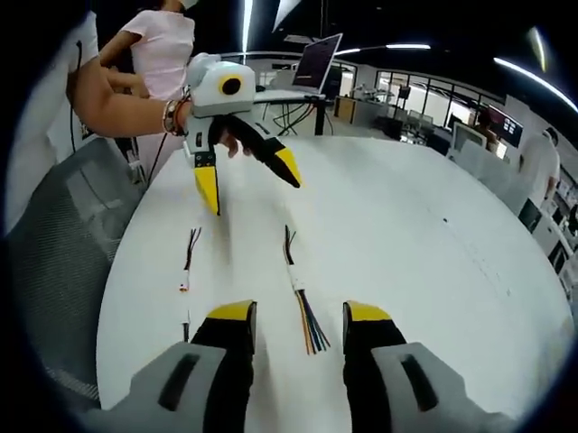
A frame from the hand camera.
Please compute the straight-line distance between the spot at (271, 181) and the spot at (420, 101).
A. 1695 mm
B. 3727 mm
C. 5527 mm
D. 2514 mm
C. 5527 mm
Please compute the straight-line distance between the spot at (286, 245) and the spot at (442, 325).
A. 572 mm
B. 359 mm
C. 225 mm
C. 225 mm
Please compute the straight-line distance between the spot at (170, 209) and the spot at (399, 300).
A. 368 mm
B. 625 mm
A. 368 mm
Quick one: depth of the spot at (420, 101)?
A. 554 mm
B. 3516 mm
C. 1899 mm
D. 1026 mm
B. 3516 mm
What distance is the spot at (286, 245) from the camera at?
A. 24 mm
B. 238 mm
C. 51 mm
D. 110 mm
B. 238 mm
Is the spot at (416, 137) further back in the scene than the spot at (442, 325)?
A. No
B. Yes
B. Yes
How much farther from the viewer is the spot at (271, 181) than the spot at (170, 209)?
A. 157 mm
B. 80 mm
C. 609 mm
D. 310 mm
B. 80 mm
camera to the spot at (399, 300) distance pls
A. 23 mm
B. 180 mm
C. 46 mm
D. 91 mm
B. 180 mm
